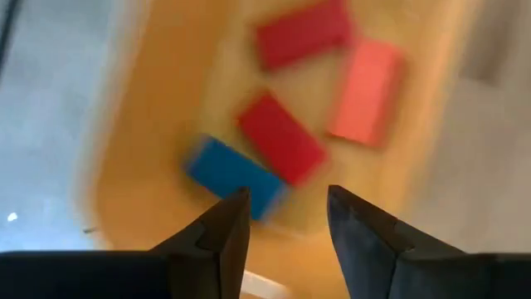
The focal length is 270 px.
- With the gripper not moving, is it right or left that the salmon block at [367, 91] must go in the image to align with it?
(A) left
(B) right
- A
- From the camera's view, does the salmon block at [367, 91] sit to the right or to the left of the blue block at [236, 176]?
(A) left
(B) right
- B
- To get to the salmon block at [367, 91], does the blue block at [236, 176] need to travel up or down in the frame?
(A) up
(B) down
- A
